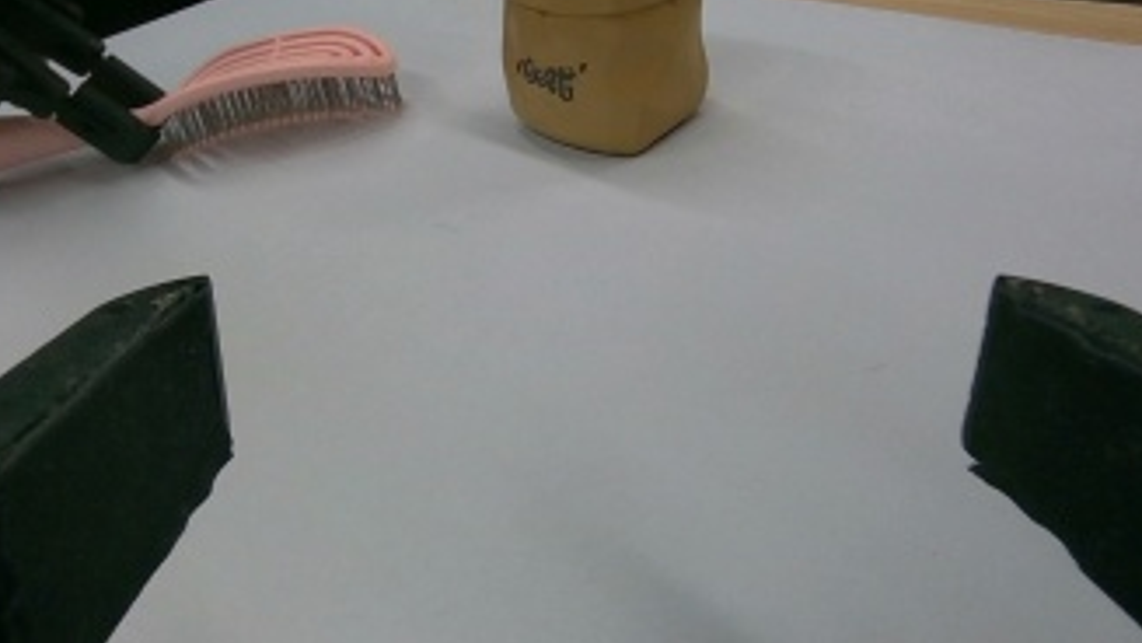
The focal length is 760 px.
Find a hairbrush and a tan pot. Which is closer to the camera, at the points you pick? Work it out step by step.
Hairbrush: at (295, 78), depth ≈ 35.9 cm
Tan pot: at (602, 5), depth ≈ 26.5 cm
Compare the depths: 26.5 < 35.9
Answer: tan pot
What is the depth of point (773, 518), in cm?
16.4
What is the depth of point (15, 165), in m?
0.377
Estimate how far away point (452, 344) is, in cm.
22.8
